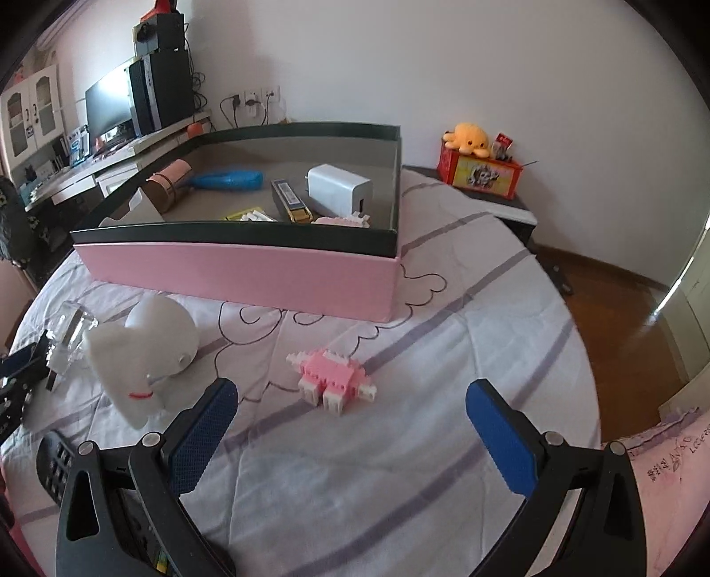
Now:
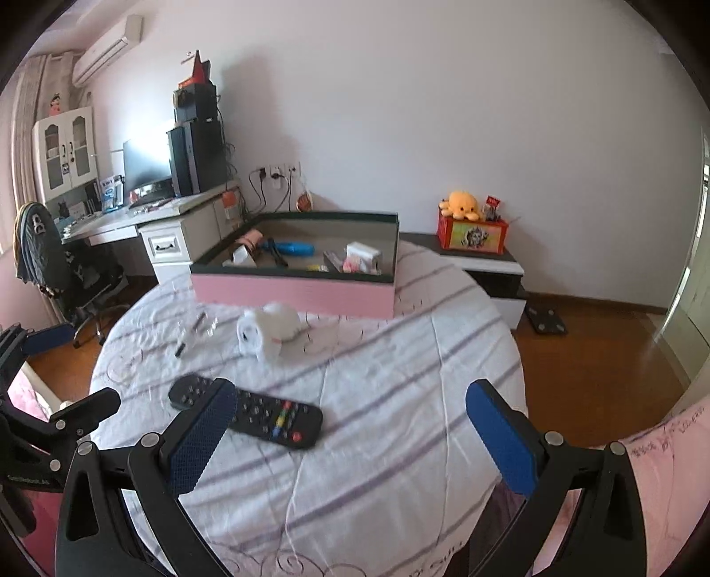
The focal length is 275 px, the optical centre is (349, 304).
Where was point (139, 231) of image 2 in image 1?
[96, 180]
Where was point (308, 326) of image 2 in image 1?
[219, 339]
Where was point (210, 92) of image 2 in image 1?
[176, 22]
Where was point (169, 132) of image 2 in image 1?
[127, 68]
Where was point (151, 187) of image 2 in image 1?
[117, 130]
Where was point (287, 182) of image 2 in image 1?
[264, 108]
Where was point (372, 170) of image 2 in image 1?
[364, 94]
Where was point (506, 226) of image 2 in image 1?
[519, 168]
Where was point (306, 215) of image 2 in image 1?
[263, 131]
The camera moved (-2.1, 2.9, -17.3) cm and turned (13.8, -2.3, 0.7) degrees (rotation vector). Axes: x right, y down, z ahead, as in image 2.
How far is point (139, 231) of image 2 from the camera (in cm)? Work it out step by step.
In image 1: (96, 180)
Lens distortion: too large to triangulate
Depth ≈ 97.5 cm
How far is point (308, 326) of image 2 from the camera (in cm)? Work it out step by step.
In image 1: (219, 339)
Lens distortion: too large to triangulate
Depth ≈ 31.2 cm
